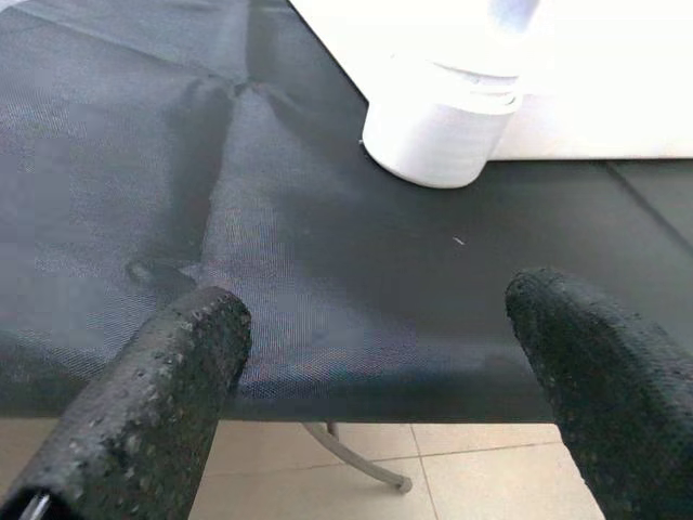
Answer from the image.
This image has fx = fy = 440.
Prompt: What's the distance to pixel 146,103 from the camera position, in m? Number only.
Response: 0.182

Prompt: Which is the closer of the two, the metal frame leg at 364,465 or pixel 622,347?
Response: pixel 622,347

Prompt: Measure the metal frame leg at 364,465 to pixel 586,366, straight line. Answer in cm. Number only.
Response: 75.8

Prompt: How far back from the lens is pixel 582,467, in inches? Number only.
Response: 3.0

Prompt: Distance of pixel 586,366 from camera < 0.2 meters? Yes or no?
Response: Yes

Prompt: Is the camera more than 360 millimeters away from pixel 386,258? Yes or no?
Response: No

